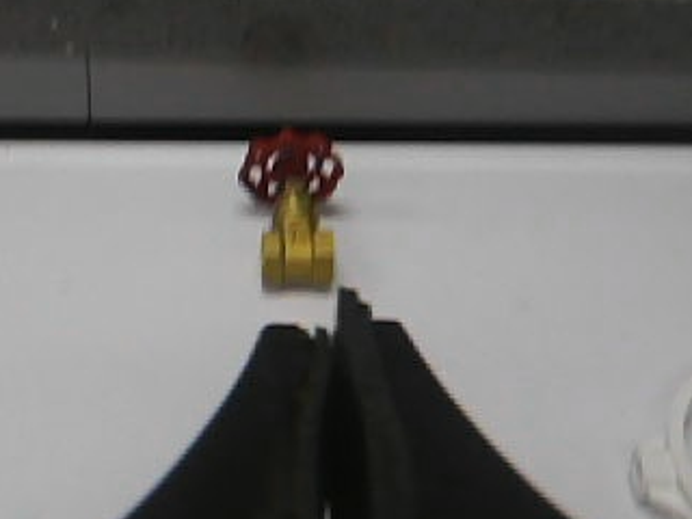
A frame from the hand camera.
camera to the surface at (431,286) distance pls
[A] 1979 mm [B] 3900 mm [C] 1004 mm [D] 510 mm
[D] 510 mm
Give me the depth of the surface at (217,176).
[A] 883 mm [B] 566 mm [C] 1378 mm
[B] 566 mm
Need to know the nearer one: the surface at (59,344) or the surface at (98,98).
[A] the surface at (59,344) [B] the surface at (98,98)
[A] the surface at (59,344)
